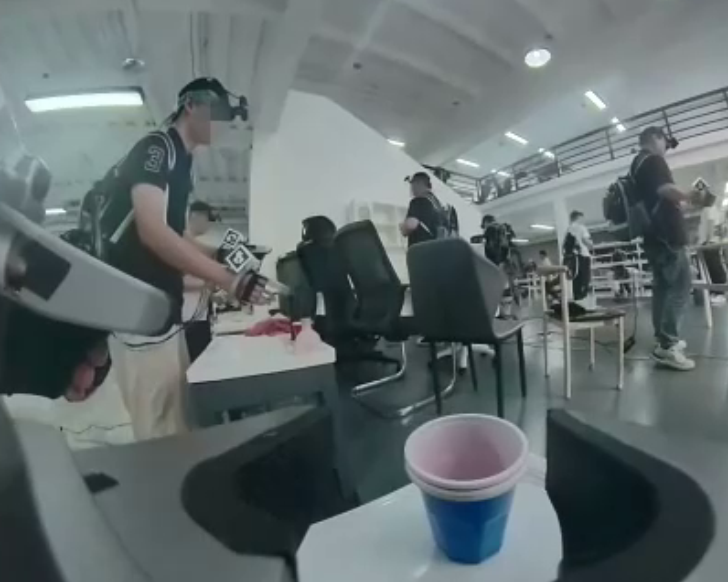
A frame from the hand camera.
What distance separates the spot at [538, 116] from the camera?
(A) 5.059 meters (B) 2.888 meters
A

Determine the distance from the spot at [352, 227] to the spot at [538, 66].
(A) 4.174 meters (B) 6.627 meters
B

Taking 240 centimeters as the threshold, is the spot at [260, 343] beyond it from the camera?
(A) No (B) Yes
A

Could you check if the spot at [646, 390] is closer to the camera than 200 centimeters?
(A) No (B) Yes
B

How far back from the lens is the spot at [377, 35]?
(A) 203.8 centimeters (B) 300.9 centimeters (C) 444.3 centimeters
C

